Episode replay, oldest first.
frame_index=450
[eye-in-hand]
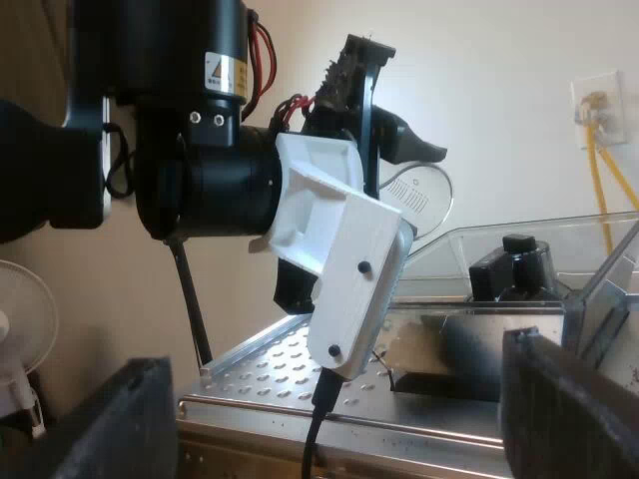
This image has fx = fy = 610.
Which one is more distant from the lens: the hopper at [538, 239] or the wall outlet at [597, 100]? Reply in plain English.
My answer is the wall outlet.
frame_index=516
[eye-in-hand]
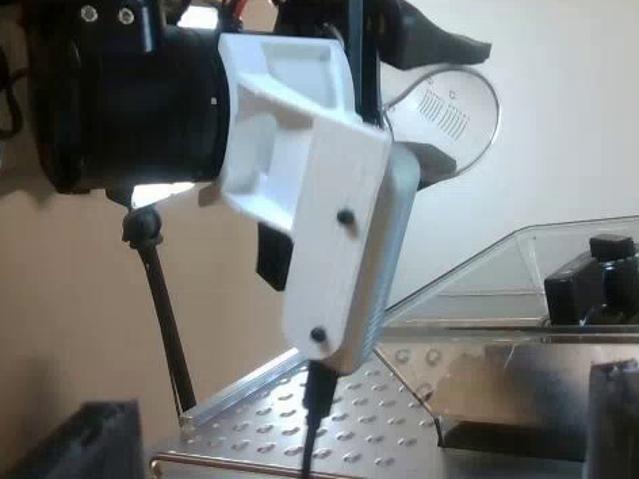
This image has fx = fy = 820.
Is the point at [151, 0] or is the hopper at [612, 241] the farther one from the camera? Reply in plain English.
That would be the hopper at [612, 241].
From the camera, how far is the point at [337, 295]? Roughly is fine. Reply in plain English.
The camera is 11 inches from the point at [337, 295].
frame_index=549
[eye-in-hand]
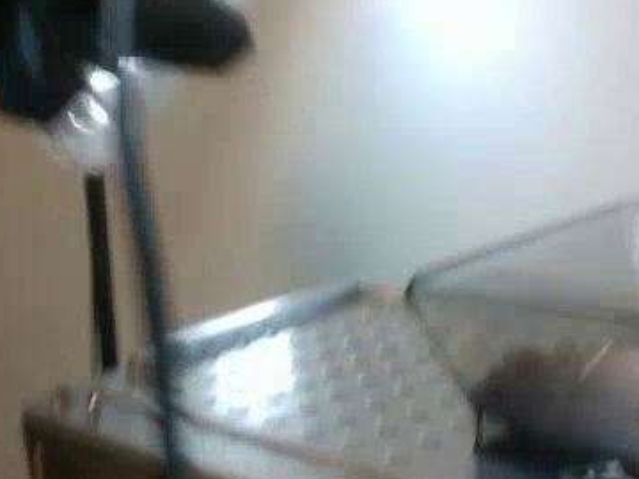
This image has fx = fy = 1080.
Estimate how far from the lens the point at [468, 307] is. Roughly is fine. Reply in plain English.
Around 12 inches.
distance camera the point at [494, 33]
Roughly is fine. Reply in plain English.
I'd estimate 47 inches.
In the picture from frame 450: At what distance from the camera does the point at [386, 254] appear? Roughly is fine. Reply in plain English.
That's 10 inches.
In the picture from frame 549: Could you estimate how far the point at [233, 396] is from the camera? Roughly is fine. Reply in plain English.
Somewhere near 15 inches.
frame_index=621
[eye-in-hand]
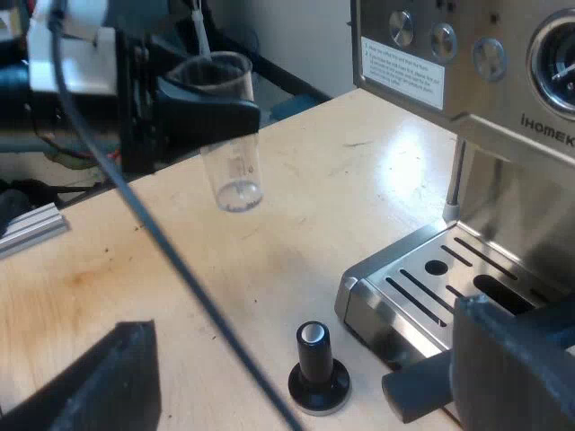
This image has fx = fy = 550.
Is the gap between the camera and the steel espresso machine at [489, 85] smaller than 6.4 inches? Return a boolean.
False
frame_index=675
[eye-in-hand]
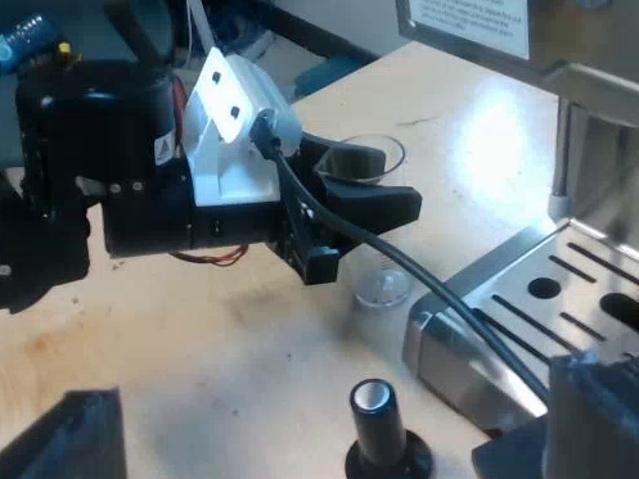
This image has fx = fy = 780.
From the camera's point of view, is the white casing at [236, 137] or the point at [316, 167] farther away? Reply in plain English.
The point at [316, 167] is the farther one.
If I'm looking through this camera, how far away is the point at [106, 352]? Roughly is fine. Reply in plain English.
About 22 inches.
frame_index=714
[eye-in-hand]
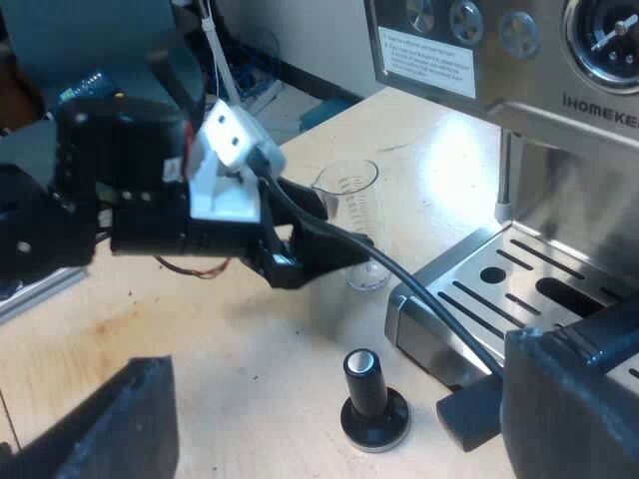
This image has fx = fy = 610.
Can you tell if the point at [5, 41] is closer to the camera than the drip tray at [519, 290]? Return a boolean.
False
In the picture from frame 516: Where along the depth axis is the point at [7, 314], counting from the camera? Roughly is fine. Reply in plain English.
I'd estimate 86 inches.
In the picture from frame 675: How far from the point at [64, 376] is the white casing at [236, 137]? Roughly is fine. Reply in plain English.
Approximately 10 inches.
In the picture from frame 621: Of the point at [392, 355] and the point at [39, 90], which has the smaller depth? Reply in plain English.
The point at [39, 90] is closest.
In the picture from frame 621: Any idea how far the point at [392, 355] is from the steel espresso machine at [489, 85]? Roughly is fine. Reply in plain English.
10 inches or so.
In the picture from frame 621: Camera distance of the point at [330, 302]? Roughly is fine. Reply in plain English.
Roughly 20 inches from the viewpoint.
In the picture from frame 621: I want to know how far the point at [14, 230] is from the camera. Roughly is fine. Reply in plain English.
Close to 25 inches.
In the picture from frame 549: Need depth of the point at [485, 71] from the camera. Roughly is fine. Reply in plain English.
It's 47 inches away.
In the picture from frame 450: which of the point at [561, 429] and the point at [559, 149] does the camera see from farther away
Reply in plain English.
The point at [559, 149] is more distant.
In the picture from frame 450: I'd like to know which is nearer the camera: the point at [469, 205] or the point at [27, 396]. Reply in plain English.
The point at [469, 205] is the nearer one.
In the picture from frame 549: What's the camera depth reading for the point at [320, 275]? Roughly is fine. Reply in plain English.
Close to 55 inches.
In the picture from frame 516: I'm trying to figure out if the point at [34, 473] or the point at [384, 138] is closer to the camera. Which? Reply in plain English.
The point at [34, 473] is closer.
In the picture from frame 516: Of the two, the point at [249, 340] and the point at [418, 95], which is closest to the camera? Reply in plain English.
The closer one is the point at [418, 95].
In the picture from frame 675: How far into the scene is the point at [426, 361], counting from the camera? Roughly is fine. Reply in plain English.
Depth: 18 inches.
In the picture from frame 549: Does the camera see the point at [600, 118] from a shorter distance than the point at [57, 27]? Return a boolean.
False
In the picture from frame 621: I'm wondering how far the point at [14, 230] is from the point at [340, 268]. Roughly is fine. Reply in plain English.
I get 15 inches.
